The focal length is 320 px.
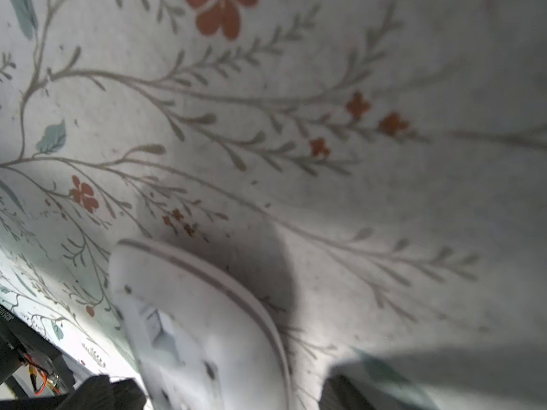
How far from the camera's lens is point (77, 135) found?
0.097 metres

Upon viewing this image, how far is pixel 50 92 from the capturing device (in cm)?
9.3

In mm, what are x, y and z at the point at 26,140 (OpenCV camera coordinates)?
(-101, -24, 114)

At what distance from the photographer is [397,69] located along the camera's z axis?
55 mm

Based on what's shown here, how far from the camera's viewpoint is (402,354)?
0.083 meters

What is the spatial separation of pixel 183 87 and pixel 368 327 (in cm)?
7.1

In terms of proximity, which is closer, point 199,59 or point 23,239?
point 199,59

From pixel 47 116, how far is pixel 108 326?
11.9 centimetres

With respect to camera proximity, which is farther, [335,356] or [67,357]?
[67,357]

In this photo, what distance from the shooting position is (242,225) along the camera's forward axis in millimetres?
85

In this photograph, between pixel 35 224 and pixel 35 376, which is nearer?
pixel 35 224

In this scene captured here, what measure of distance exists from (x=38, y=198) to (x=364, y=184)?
14.6cm

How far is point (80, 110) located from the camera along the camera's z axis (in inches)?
3.58

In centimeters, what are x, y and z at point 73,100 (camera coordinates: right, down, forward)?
(-6.2, -3.1, 9.0)

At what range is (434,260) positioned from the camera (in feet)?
0.222

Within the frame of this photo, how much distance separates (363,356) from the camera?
0.293 feet

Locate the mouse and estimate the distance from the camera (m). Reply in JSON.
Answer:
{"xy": [221, 366], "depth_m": 0.082}

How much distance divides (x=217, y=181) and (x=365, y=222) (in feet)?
0.120
